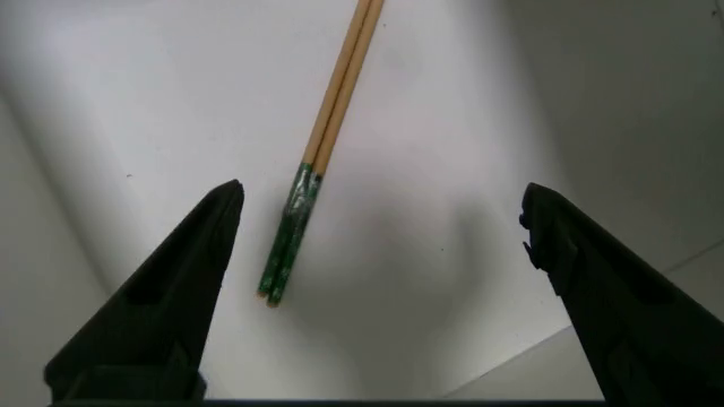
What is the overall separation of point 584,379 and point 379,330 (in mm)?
107

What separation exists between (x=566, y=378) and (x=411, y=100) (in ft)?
0.550

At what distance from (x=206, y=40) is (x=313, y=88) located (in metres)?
0.058

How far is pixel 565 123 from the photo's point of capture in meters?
0.208

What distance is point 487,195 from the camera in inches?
8.09

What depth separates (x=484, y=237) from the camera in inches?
8.15

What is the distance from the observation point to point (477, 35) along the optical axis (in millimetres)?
199

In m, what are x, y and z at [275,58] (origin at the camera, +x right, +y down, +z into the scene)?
(-0.042, -0.074, 0.189)

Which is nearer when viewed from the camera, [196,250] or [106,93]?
[196,250]

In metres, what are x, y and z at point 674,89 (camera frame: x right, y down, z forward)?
(0.186, -0.067, 0.213)

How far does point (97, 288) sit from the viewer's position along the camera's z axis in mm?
181

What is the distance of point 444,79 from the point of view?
19.8cm

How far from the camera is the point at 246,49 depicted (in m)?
0.187

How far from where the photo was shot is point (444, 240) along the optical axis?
20.5cm

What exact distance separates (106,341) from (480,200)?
0.182 metres

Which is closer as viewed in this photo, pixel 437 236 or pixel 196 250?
pixel 196 250

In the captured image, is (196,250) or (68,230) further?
(68,230)

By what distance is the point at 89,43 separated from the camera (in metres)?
0.177

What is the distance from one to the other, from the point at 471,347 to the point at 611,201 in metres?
0.118

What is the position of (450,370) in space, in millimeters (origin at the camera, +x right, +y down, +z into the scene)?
(54, 96, 211)

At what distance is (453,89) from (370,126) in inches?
1.94
